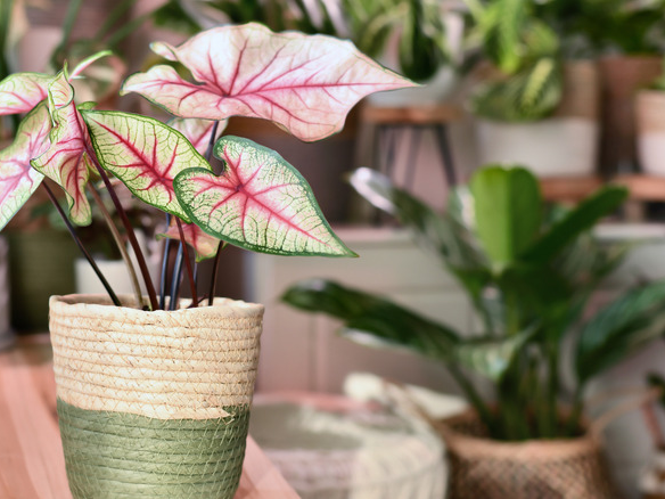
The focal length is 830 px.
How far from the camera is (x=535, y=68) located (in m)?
1.87

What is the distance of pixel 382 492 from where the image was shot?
127 cm

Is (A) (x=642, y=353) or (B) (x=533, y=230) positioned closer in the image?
(B) (x=533, y=230)

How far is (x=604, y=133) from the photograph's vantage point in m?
2.24

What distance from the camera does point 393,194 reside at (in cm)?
156

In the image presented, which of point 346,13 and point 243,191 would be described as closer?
point 243,191

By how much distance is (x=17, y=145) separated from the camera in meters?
0.53

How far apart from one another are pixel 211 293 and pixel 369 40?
50.3 inches

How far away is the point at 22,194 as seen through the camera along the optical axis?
507 mm

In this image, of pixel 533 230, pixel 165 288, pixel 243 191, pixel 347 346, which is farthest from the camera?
pixel 347 346

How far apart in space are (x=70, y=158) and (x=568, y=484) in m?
1.30

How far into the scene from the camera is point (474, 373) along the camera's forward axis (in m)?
1.94

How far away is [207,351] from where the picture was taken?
1.74ft

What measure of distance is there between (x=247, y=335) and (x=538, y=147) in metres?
1.56

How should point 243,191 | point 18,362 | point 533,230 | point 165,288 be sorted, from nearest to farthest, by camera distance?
point 243,191 → point 165,288 → point 18,362 → point 533,230

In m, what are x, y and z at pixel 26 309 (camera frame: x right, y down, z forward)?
(-0.55, 0.11, 1.46)

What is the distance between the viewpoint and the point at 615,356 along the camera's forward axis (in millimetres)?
1691

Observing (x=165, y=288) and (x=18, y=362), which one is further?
(x=18, y=362)

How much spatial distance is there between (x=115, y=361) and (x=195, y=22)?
135 centimetres

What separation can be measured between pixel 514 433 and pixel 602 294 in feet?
1.43

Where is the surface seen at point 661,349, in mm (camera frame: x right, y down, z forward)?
(748, 227, 1919)

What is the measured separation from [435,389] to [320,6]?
2.87ft

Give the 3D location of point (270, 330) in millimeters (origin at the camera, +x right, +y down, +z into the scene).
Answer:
(-131, 171, 1738)
